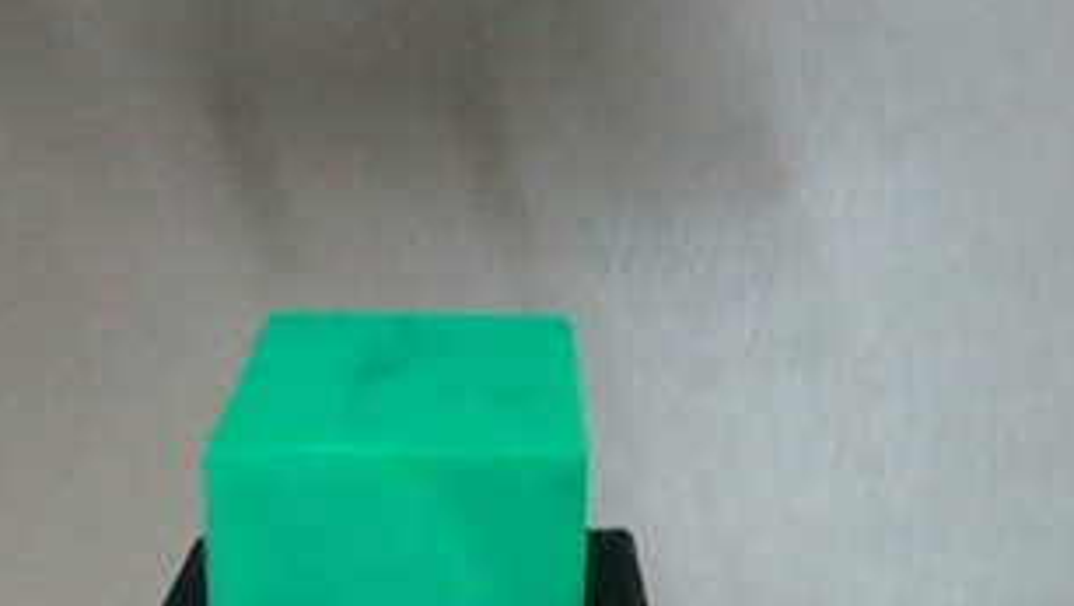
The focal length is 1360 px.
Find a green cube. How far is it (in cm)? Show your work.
Pixel: (397, 457)
Endpoints: (208, 546), (582, 546)
Size in pixels = 582 - 208 = 374 px
Physical size ~ 3.4 cm
Distance = focal length * physical size / size in pixels = 1360 * 3.4 / 374 = 12.4 cm
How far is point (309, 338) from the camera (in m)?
0.150
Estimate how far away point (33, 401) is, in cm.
25.5
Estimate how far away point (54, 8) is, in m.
0.245
